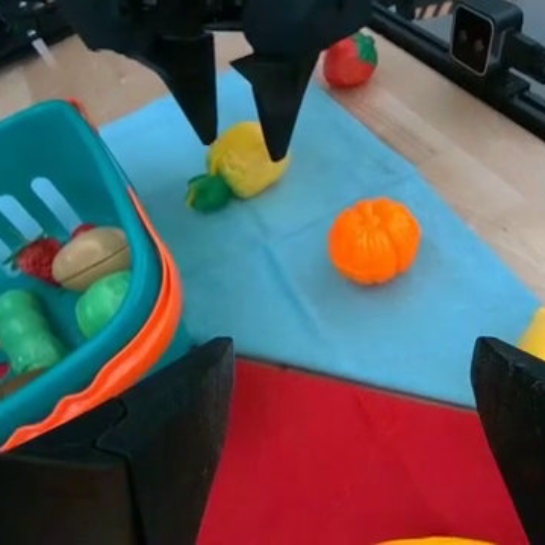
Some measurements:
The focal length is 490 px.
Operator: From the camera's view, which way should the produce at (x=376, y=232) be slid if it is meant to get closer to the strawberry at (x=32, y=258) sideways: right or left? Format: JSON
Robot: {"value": "left"}
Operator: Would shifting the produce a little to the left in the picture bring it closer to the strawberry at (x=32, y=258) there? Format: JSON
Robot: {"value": "yes"}
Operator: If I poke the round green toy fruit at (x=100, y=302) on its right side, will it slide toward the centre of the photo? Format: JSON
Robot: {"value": "no"}
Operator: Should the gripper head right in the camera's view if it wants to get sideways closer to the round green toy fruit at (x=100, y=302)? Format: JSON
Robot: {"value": "no"}
